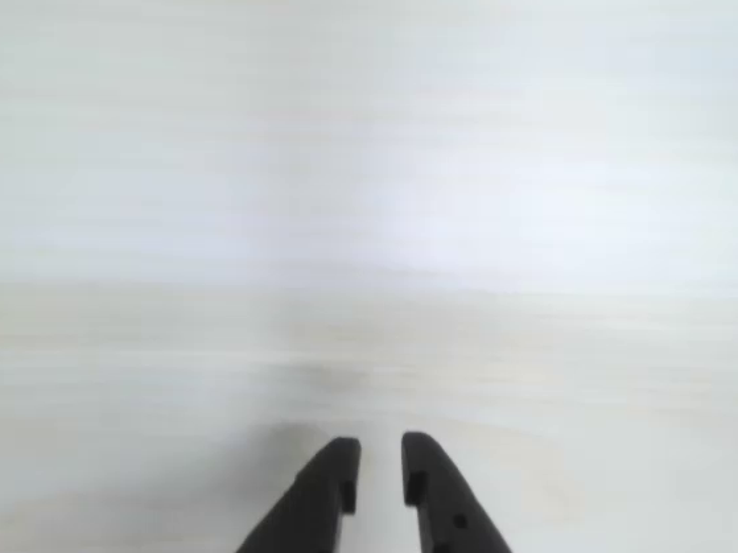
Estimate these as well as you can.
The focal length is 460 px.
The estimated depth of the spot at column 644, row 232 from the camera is 15.6 cm.
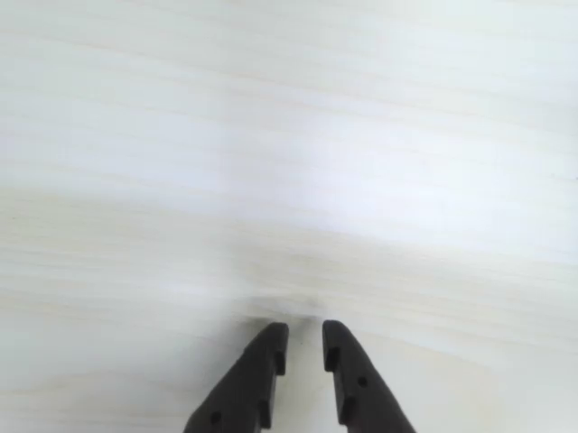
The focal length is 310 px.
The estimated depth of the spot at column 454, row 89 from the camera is 12.6 cm.
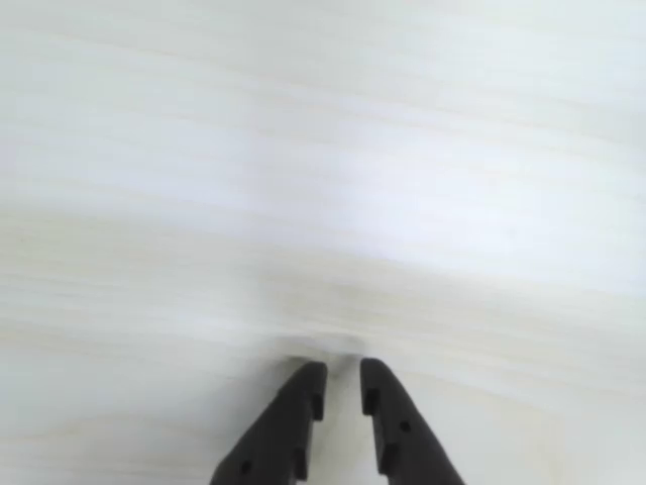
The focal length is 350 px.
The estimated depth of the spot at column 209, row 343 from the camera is 12.3 cm.
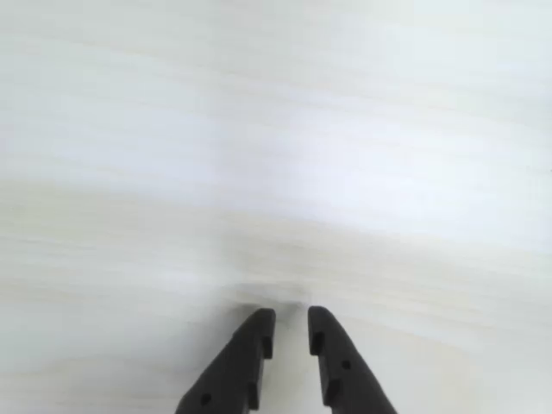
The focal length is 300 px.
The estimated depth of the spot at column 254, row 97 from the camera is 12.3 cm.
